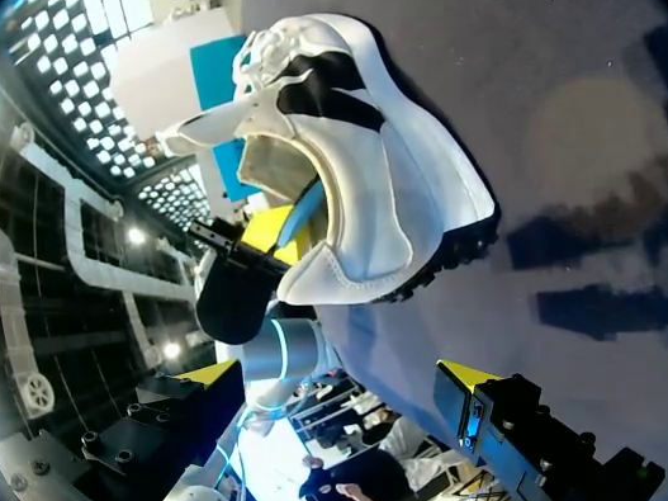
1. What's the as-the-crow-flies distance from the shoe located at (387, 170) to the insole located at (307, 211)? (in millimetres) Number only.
54
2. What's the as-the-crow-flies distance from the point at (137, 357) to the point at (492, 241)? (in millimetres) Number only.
6678
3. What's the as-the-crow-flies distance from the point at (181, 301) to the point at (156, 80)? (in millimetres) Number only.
5532
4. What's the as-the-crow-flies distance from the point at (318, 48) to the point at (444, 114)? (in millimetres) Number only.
99
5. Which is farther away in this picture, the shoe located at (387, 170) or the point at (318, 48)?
point at (318, 48)
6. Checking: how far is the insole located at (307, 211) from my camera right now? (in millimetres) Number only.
156
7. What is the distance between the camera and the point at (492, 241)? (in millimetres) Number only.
141
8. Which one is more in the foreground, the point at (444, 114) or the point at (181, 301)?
point at (444, 114)
